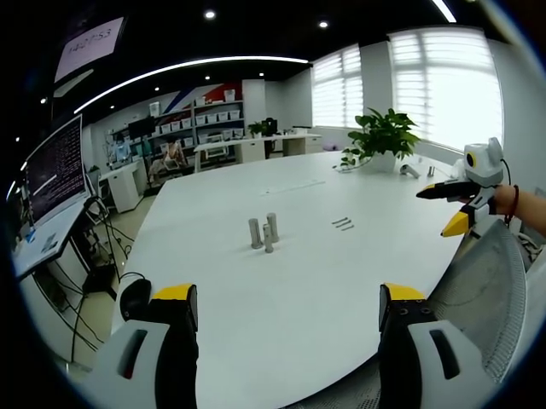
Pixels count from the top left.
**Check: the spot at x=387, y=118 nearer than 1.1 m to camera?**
Yes

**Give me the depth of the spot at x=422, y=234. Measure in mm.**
Looks like 369 mm.

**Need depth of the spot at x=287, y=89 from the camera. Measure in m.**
Its depth is about 4.876 m.

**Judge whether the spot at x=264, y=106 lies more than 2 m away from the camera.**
Yes

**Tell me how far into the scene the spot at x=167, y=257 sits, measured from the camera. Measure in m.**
About 0.347 m.

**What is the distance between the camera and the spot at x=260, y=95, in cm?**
Roughly 481.0 cm from the viewpoint.

